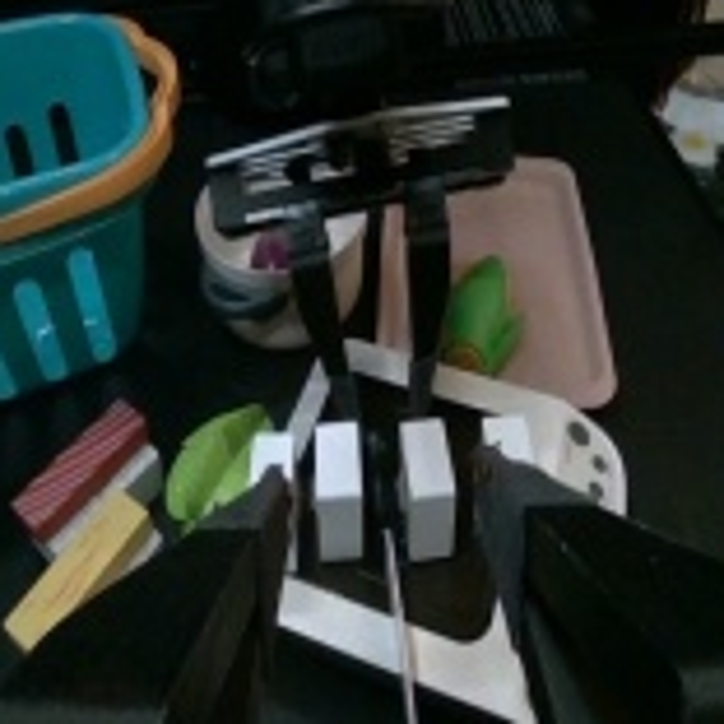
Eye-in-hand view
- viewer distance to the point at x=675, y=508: 41.7 cm
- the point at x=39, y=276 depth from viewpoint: 42.7 cm
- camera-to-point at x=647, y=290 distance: 52.9 cm
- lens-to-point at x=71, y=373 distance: 48.8 cm
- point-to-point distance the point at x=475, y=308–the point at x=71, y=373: 27.2 cm
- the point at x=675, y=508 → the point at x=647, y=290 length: 15.3 cm
